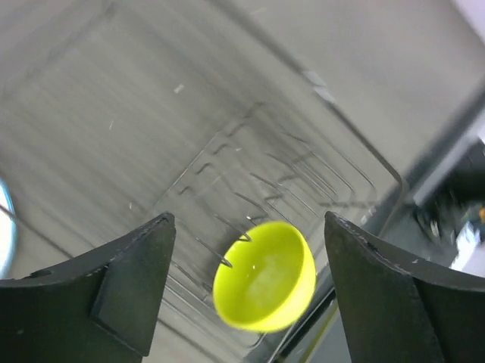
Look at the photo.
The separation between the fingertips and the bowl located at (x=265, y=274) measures 7 inches.
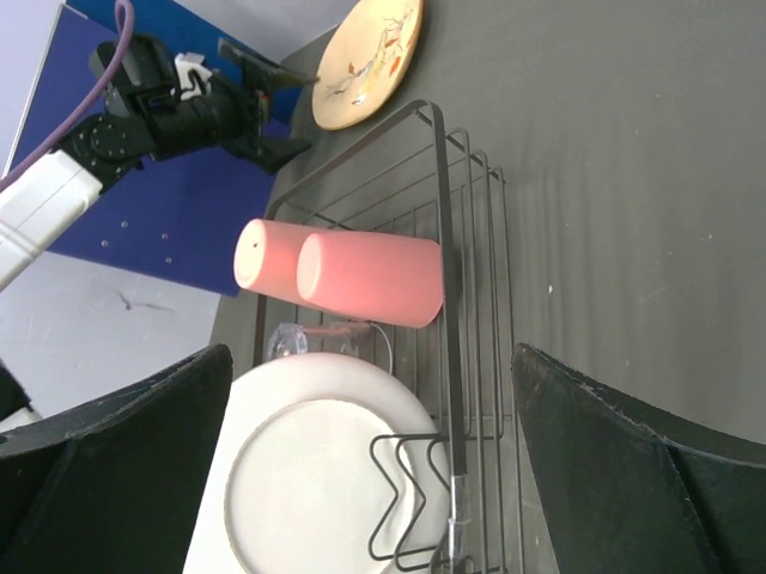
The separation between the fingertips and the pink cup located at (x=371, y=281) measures 8 inches.
